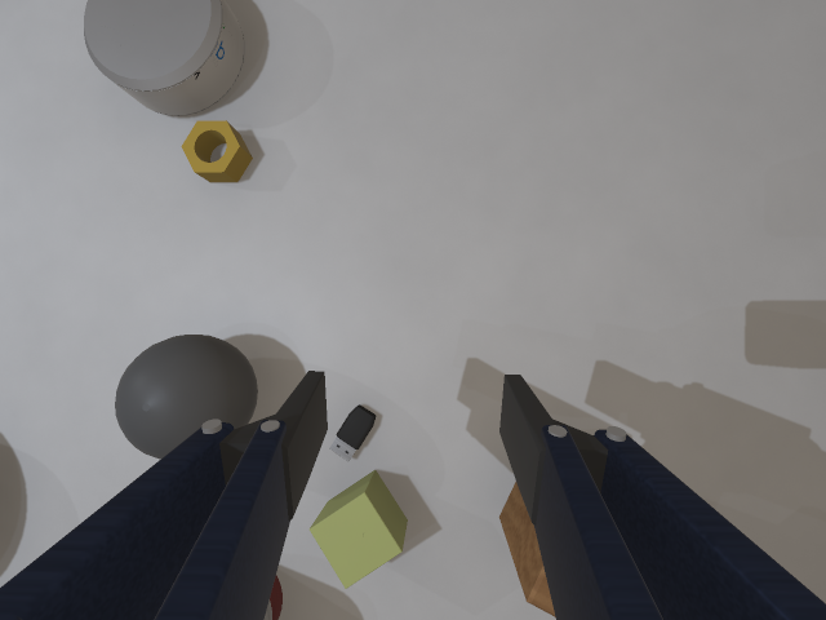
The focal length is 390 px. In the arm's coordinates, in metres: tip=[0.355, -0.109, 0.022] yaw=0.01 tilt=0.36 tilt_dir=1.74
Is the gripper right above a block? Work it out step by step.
Block: at (360, 528)
Spot straight below the gripper: (424, 374)
Error right in the image ≈ -0.031 m
Error up in the image ≈ -0.076 m
Image right, in the arm's axes = (cos(yaw), sin(yaw)) = (cos(0.01), sin(0.01)) = (1.000, 0.010)
Image up, in the arm's axes = (-sin(yaw), cos(yaw)) = (-0.010, 1.000)
Move = error right * image right + error up * image up = -0.031 * (1.000, 0.010) + (-0.076) * (-0.010, 1.000) = (-0.030, -0.076) m
New position = tip + move = (0.355, -0.109) + (-0.030, -0.076) = (0.325, -0.185) m
Distance to move = sqrt((-0.030)^2 + (-0.076)^2) = 0.082 m
Lined up (within 0.02 m)? 0.082 >= 0.02, so no
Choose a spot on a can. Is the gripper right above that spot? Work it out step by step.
Can: at (167, 51)
Spot straight below the gripper: (424, 374)
Error right in the image ≈ -0.148 m
Error up in the image ≈ 0.183 m
Image right, in the arm's axes = (cos(yaw), sin(yaw)) = (cos(0.01), sin(0.01)) = (1.000, 0.010)
Image up, in the arm's axes = (-sin(yaw), cos(yaw)) = (-0.010, 1.000)
Move = error right * image right + error up * image up = -0.148 * (1.000, 0.010) + 0.183 * (-0.010, 1.000) = (-0.150, 0.182) m
New position = tip + move = (0.355, -0.109) + (-0.150, 0.182) = (0.205, 0.073) m
Distance to move = sqrt((-0.150)^2 + 0.182^2) = 0.236 m
Lined up (within 0.02 m)? 0.236 >= 0.02, so no
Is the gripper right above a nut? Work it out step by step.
Nut: at (205, 146)
Spot straight below the gripper: (424, 374)
Error right in the image ≈ -0.140 m
Error up in the image ≈ 0.141 m
Image right, in the arm's axes = (cos(yaw), sin(yaw)) = (cos(0.01), sin(0.01)) = (1.000, 0.010)
Image up, in the arm's axes = (-sin(yaw), cos(yaw)) = (-0.010, 1.000)
Move = error right * image right + error up * image up = -0.140 * (1.000, 0.010) + 0.141 * (-0.010, 1.000) = (-0.141, 0.140) m
New position = tip + move = (0.355, -0.109) + (-0.141, 0.140) = (0.214, 0.031) m
Distance to move = sqrt((-0.141)^2 + 0.140^2) = 0.199 m
Lined up (within 0.02 m)? 0.199 >= 0.02, so no
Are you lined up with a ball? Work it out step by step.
Ball: at (183, 392)
Spot straight below the gripper: (424, 374)
Error right in the image ≈ -0.110 m
Error up in the image ≈ -0.004 m
Image right, in the arm's axes = (cos(yaw), sin(yaw)) = (cos(0.01), sin(0.01)) = (1.000, 0.010)
Image up, in the arm's axes = (-sin(yaw), cos(yaw)) = (-0.010, 1.000)
Move = error right * image right + error up * image up = -0.110 * (1.000, 0.010) + (-0.004) * (-0.010, 1.000) = (-0.110, -0.005) m
New position = tip + move = (0.355, -0.109) + (-0.110, -0.005) = (0.245, -0.114) m
Distance to move = sqrt((-0.110)^2 + (-0.005)^2) = 0.110 m
Lined up (within 0.02 m)? 0.110 >= 0.02, so no
